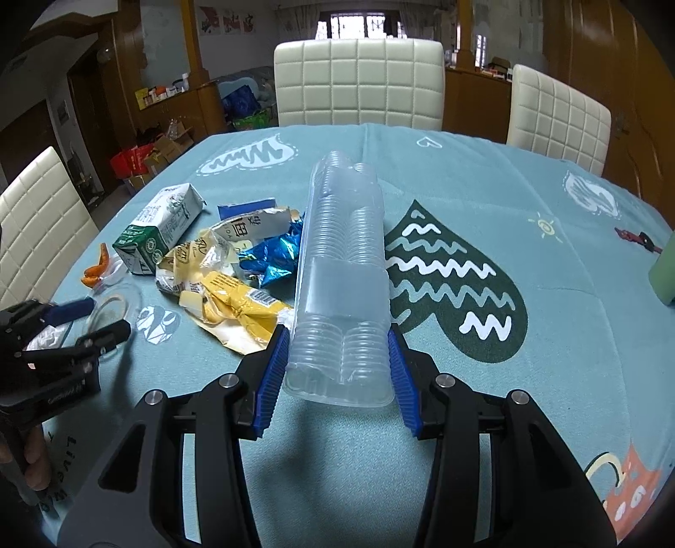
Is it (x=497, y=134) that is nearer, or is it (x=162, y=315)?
(x=162, y=315)

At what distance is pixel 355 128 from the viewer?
1.382 feet

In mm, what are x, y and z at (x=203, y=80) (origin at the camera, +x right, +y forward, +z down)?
(-1094, 1500, -1568)

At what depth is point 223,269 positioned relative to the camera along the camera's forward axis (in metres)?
0.179

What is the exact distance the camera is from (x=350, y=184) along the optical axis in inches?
6.40

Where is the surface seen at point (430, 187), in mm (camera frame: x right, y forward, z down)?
(105, 269, -93)

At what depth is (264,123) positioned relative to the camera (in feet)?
7.282

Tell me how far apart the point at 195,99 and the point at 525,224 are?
2.302 meters

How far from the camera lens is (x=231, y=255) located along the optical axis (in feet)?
0.605

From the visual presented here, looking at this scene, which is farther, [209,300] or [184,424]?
[209,300]

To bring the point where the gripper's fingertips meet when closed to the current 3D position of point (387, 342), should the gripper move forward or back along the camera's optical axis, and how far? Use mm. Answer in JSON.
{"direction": "back", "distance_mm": 21}

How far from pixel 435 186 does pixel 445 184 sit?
0.051 ft

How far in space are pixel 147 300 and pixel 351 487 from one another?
20.8cm

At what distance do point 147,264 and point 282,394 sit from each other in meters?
0.170

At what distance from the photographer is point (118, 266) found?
0.214 meters

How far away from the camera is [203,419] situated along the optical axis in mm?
55

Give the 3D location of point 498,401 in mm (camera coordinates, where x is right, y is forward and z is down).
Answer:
(53, 65, 43)

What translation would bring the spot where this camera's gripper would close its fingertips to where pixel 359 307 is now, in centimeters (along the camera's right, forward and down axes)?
(0.9, -1.4, -2.0)

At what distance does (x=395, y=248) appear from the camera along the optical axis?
205mm

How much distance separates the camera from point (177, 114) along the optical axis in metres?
1.623

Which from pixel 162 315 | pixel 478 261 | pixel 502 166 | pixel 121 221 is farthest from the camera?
pixel 502 166

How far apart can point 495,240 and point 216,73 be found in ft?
12.850

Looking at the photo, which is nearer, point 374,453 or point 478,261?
point 374,453

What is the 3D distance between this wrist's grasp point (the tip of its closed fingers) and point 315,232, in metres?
0.059

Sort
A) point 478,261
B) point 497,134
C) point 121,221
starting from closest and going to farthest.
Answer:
point 478,261 → point 121,221 → point 497,134

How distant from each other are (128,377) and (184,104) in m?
2.330

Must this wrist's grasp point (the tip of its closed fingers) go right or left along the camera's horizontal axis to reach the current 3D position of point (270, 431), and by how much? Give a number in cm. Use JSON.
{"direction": "left", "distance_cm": 3.6}
